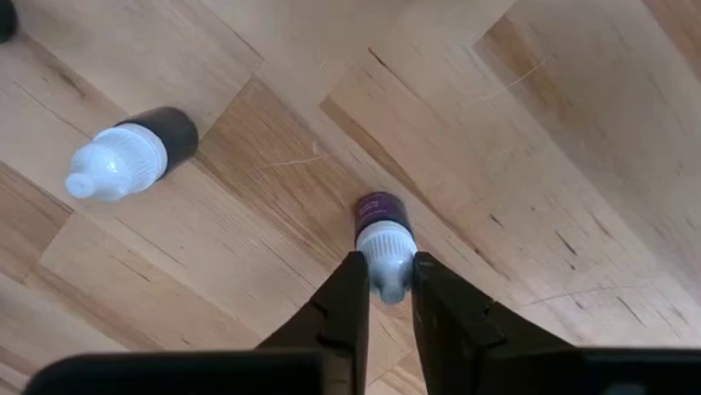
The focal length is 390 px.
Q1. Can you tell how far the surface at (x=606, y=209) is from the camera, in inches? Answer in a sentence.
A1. The surface at (x=606, y=209) is at a depth of 5.3 in.

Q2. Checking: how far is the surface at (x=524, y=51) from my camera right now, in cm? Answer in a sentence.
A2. In this image, the depth of the surface at (x=524, y=51) is roughly 11.7 cm.

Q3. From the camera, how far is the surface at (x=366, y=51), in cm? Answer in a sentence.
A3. From the viewpoint of this photo, the surface at (x=366, y=51) is 11.7 cm away.

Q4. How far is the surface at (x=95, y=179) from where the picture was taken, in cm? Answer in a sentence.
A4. The camera is separated from the surface at (x=95, y=179) by 8.8 cm.

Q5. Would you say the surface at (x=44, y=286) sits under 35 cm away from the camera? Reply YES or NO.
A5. YES

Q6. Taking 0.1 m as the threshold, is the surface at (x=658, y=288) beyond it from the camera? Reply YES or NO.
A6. YES

